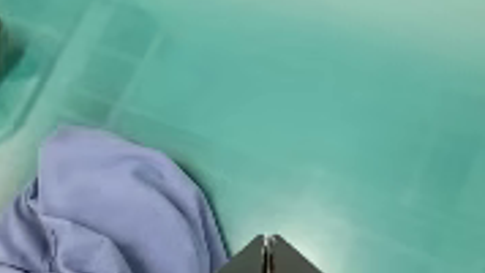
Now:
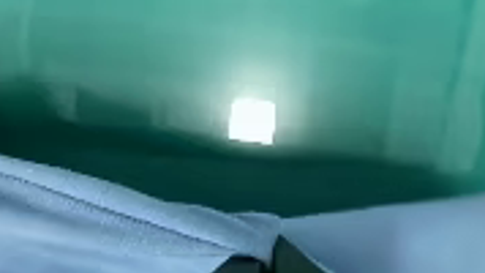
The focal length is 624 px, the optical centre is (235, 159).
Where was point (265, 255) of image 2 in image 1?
on the gripper
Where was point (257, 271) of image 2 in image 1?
on the gripper
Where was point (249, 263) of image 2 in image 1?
on the gripper
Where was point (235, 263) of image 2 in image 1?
on the gripper
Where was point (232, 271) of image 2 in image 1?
on the gripper
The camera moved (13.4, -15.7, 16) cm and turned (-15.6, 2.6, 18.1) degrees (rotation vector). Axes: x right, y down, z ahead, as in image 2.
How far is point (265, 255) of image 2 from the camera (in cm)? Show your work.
In image 1: it moves with the camera, so can't triangulate
Depth ≈ 15.2 cm
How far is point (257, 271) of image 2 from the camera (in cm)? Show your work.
In image 1: it moves with the camera, so can't triangulate
Depth ≈ 14.1 cm
